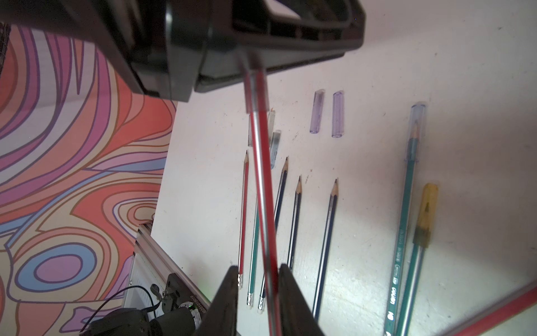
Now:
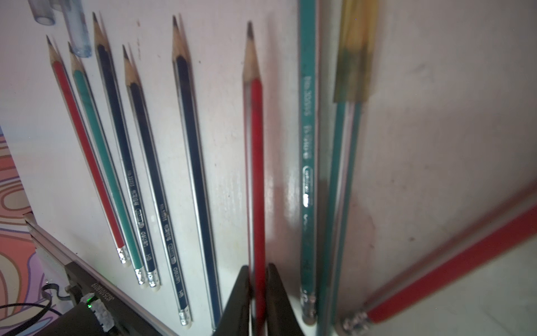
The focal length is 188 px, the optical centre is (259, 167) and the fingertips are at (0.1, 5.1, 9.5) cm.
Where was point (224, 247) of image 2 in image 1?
[330, 294]
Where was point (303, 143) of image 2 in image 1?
[396, 254]
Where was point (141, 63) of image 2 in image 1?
[305, 185]
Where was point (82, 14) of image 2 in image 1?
[276, 151]
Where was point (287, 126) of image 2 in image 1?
[386, 242]
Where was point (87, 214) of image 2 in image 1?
[213, 244]
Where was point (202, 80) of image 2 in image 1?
[342, 206]
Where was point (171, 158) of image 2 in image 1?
[307, 233]
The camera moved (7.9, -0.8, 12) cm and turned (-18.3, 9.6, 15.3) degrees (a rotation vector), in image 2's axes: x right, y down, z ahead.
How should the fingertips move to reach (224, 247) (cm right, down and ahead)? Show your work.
In image 1: (330, 294)
Lens distortion: small
Without the rotation = (330, 294) rotated by (18.3, -9.6, -15.3) degrees = (308, 202)
Parallax in x = 308 − 224 = 84 px
Pixels from centre = 308 − 259 = 49 px
Depth = (focal length × move right − pixels from centre × move ahead) / parallax = (188 × 7.9 − 49 × 12) / 84 = (1485.2 − 588) / 84 = 897.2 / 84 = 10.7 cm
Right of the camera ≈ -2.0 cm
Down from the camera ≈ 4.2 cm
From the fingertips = (right, down, depth) − fingertips = (-2.0, 4.2, 10.7) − (0.1, 5.1, 9.5) = (-2.1, -0.9, 1.2) cm
Between the fingers? maybe
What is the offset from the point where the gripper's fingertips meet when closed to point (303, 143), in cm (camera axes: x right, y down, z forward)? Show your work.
In image 1: (396, 254)
Lens distortion: small
Without the rotation = (396, 254) rotated by (18.3, -9.6, -15.3) degrees = (354, 156)
Parallax in x = 354 − 303 = 51 px
Pixels from centre = 354 − 259 = 95 px
Depth = (focal length × move right − pixels from centre × move ahead) / parallax = (188 × 7.9 − 95 × 12) / 51 = (1485.2 − 1140) / 51 = 345.2 / 51 = 6.8 cm
Right of the camera = (x − centre x) × depth / focal length = (303 − 259) × 6.8 / 188 = 1.6 cm
Down from the camera = (y − centre y) × depth / focal length = (143 − 167) × 6.8 / 188 = -0.9 cm
From the fingertips = (right, down, depth) − fingertips = (1.6, -0.9, 6.8) − (0.1, 5.1, 9.5) = (1.5, -6.0, -2.7) cm
Between the fingers? no
